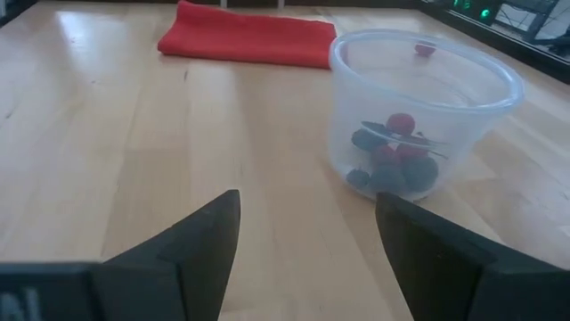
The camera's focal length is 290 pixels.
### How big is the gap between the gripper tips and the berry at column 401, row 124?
about 8.0 cm

